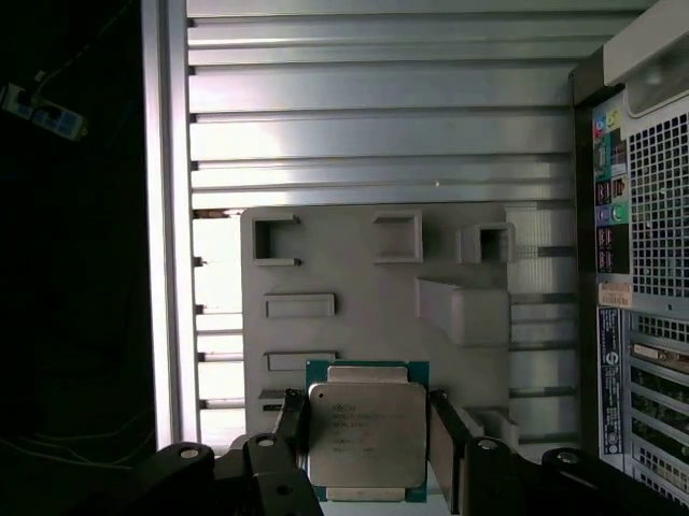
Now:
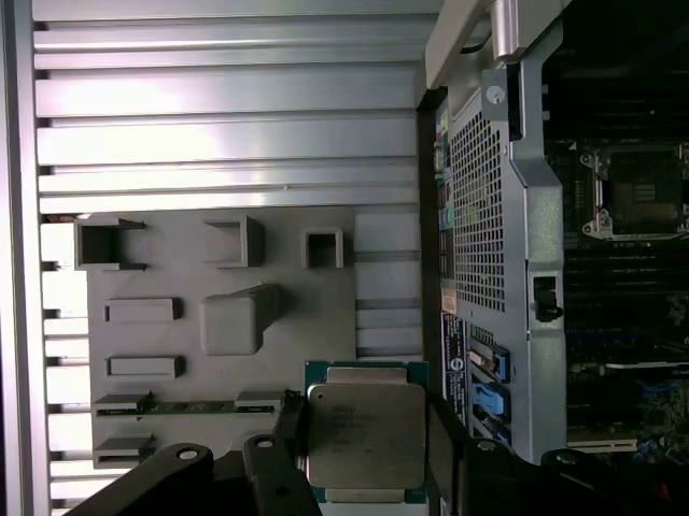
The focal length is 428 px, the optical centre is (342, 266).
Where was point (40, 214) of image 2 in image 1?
[191, 209]
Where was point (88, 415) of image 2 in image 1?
[242, 411]
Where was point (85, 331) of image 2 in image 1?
[239, 327]
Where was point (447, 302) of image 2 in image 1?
[610, 297]
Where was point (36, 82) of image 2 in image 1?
[189, 78]
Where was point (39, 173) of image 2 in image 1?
[191, 168]
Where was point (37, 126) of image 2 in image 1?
[189, 121]
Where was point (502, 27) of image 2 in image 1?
out of view
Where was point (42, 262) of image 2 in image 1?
[193, 258]
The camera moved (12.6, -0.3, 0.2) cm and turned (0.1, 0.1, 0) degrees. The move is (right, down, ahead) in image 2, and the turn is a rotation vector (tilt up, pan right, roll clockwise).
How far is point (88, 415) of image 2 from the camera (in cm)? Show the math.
Same point in image 1: (242, 411)
Lens distortion: small
Without the rotation = (242, 411) rotated by (-0.1, -0.1, 0) degrees = (241, 412)
Shift in x = 241 - 88 = 153 px
Pixels from centre = 241 - 342 = -101 px
Depth = (focal length × move right - pixels from centre × move ahead) / shift = (428 × 12.6 - (-101) × 0.2) / 153 = (5392.8 - (-20.2)) / 153 = 5413 / 153 = 35.4 cm
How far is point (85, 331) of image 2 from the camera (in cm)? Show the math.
Same point in image 1: (239, 327)
Lens distortion: small
Without the rotation = (239, 327) rotated by (-0.1, -0.1, 0) degrees = (238, 328)
Shift in x = 238 - 85 = 153 px
Pixels from centre = 238 - 342 = -104 px
Depth = (focal length × move right - pixels from centre × move ahead) / shift = (428 × 12.6 - (-104) × 0.2) / 153 = (5392.8 - (-20.8)) / 153 = 5413.6 / 153 = 35.4 cm
